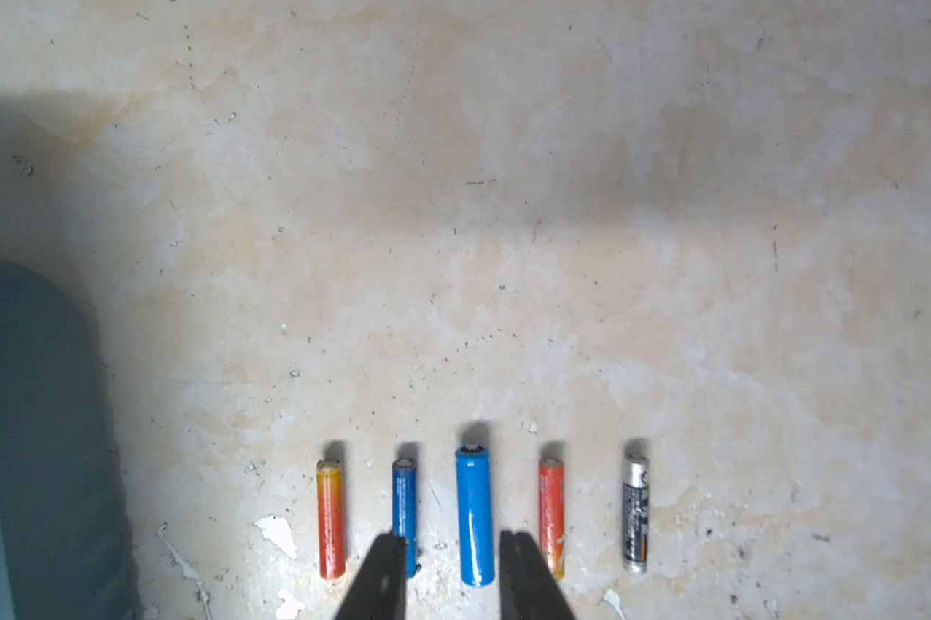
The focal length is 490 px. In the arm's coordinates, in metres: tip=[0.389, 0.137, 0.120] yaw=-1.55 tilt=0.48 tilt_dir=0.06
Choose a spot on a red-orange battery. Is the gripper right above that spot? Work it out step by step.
Red-orange battery: at (326, 472)
Spot straight below the gripper: (436, 420)
Error right in the picture ≈ -0.044 m
Error up in the picture ≈ -0.018 m
Picture right, in the arm's axes = (cos(yaw), sin(yaw)) = (cos(-1.55), sin(-1.55)) = (0.021, -1.000)
Picture up, in the arm's axes = (-sin(yaw), cos(yaw)) = (1.000, 0.021)
Move = error right · picture right + error up · picture up = -0.044 · (0.021, -1.000) + (-0.018) · (1.000, 0.021) = (-0.019, 0.044) m
Goal = tip + move = (0.389, 0.137) + (-0.019, 0.044) = (0.370, 0.181) m
Length of the move = √((-0.019)² + 0.044²) = 0.048 m
Lined up (within 0.02 m)? 0.048 ≥ 0.02, so no
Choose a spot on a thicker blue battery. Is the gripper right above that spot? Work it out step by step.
Thicker blue battery: at (472, 457)
Spot straight below the gripper: (436, 420)
Error right in the picture ≈ 0.014 m
Error up in the picture ≈ -0.011 m
Picture right, in the arm's axes = (cos(yaw), sin(yaw)) = (cos(-1.55), sin(-1.55)) = (0.021, -1.000)
Picture up, in the arm's axes = (-sin(yaw), cos(yaw)) = (1.000, 0.021)
Move = error right · picture right + error up · picture up = 0.014 · (0.021, -1.000) + (-0.011) · (1.000, 0.021) = (-0.011, -0.014) m
Goal = tip + move = (0.389, 0.137) + (-0.011, -0.014) = (0.378, 0.123) m
Length of the move = √((-0.011)² + (-0.014)²) = 0.018 m
Lined up (within 0.02 m)? 0.018 < 0.02, so yes
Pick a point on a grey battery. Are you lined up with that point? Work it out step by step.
Grey battery: at (637, 466)
Spot straight below the gripper: (436, 420)
Error right in the picture ≈ 0.080 m
Error up in the picture ≈ -0.016 m
Picture right, in the arm's axes = (cos(yaw), sin(yaw)) = (cos(-1.55), sin(-1.55)) = (0.021, -1.000)
Picture up, in the arm's axes = (-sin(yaw), cos(yaw)) = (1.000, 0.021)
Move = error right · picture right + error up · picture up = 0.080 · (0.021, -1.000) + (-0.016) · (1.000, 0.021) = (-0.014, -0.080) m
Goal = tip + move = (0.389, 0.137) + (-0.014, -0.080) = (0.375, 0.057) m
Length of the move = √((-0.014)² + (-0.080)²) = 0.081 m
Lined up (within 0.02 m)? 0.081 ≥ 0.02, so no
